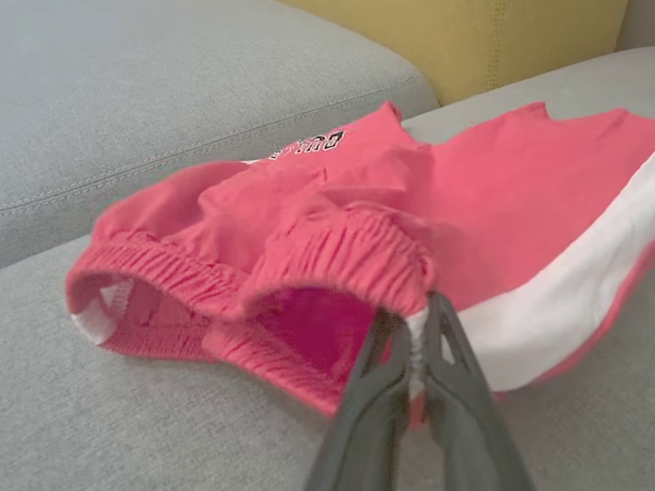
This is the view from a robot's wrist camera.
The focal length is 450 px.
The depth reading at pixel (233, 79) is 0.545 metres.
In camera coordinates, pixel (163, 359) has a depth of 0.214 metres.
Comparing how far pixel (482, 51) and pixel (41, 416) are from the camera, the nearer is pixel (41, 416).
